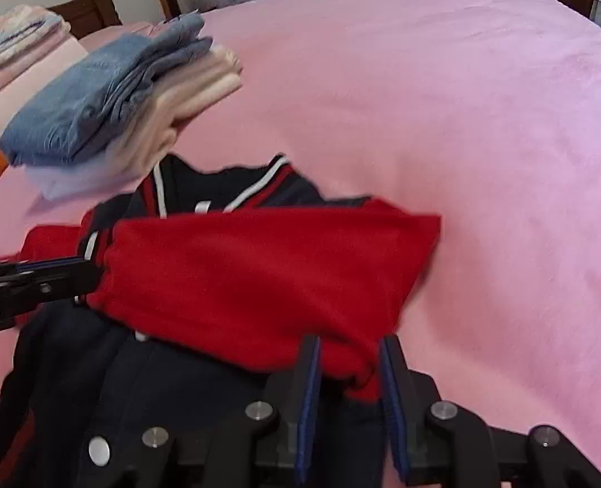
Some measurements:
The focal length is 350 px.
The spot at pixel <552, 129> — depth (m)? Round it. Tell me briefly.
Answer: The spot at pixel <552, 129> sits about 0.23 m away.
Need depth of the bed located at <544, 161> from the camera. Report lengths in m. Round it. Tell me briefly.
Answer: 0.21 m or so.
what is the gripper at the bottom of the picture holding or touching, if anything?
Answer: its open jaws are at the end of a red sleeve, but it's not clear whether they're touching it.
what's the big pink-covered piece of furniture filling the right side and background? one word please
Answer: bed
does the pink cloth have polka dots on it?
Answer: no, it's plain pink.
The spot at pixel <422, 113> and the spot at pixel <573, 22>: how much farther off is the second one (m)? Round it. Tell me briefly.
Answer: Looks like 0.16 m.
